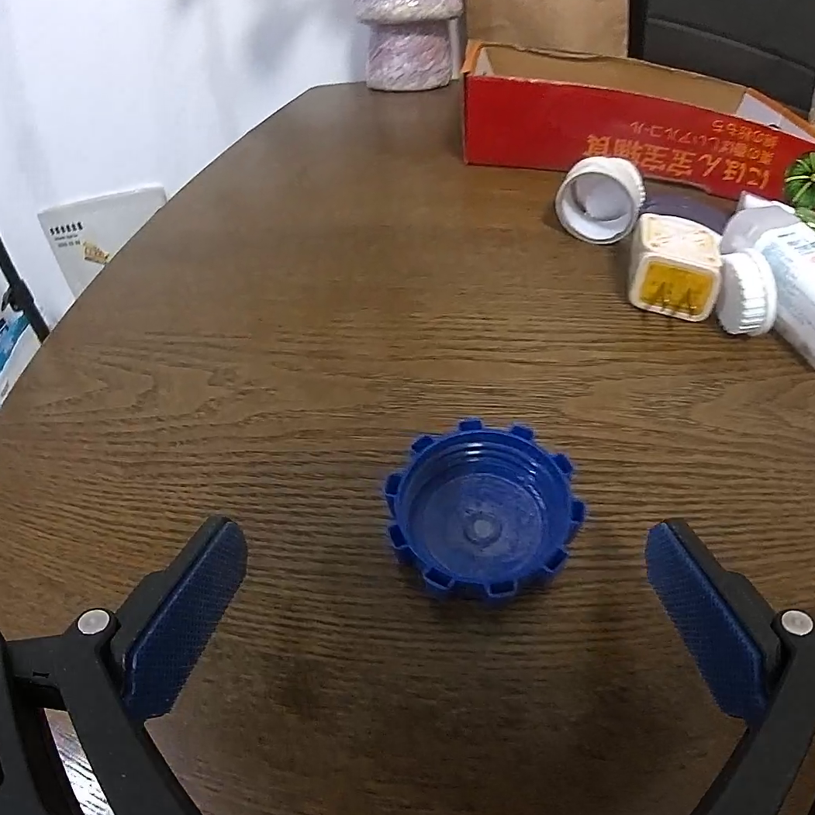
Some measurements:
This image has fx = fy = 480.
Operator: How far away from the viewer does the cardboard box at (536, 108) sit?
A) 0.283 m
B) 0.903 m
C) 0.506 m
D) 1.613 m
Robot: A) 0.283 m
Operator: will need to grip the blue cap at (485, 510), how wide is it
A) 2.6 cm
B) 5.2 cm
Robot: B) 5.2 cm
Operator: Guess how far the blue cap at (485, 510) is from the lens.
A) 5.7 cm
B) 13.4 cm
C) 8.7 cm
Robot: B) 13.4 cm
